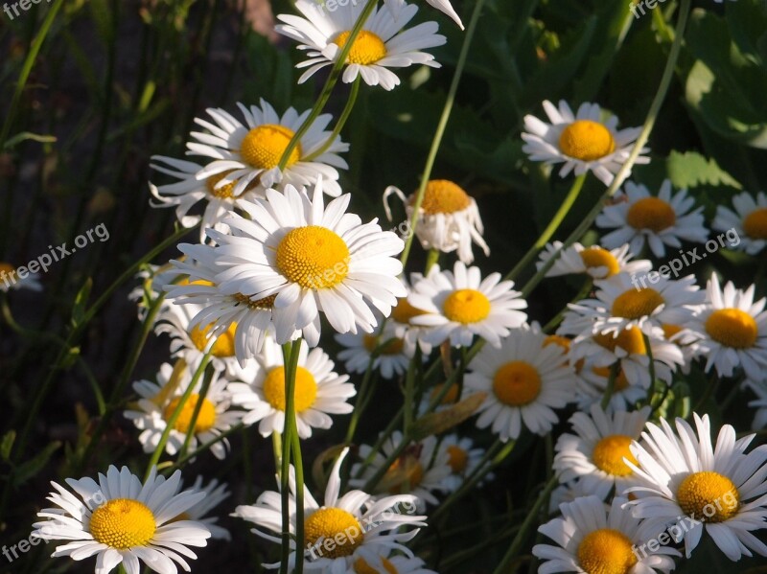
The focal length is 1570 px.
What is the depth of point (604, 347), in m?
0.521
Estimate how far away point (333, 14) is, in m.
0.490
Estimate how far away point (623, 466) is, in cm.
49.6
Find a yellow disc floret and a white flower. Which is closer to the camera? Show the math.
Yellow disc floret: pixel (313, 257), depth ≈ 40.2 cm
White flower: pixel (266, 151), depth ≈ 46.6 cm
Depths: 40.2 < 46.6
Closer to the camera: yellow disc floret
